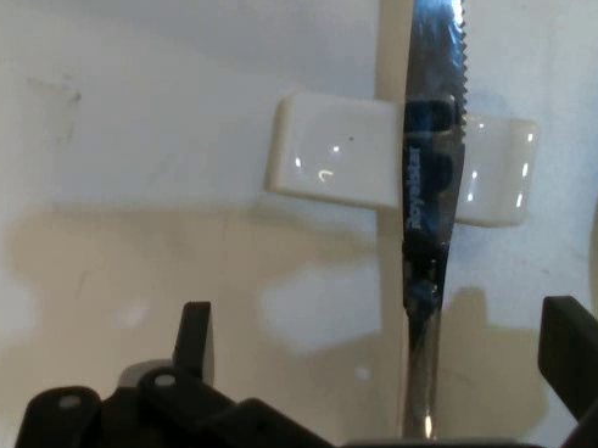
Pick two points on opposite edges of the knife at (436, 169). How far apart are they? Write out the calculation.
Real size ~ 1.7 cm
Opposite edges: (401, 168), (461, 170)
Size in pixels = sqrt((461 - 401)**2 + (170 - 168)**2) = 60 px
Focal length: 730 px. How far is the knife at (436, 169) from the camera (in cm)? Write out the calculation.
Depth = focal length * real size / size in pixels = 730 * 1.7 / 60 = 20.7 cm
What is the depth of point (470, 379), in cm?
23.1
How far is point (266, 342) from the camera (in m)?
0.237
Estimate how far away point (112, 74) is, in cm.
24.3
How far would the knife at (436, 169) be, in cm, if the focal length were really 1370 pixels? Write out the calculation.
Depth = focal length * real size / size in pixels = 1370 * 1.7 / 60 = 38.8 cm
